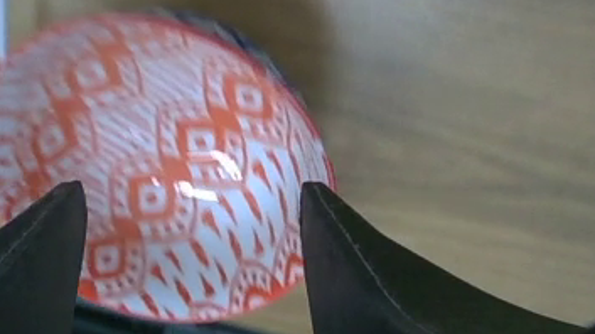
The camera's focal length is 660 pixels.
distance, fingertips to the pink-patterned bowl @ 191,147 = 0.078 m
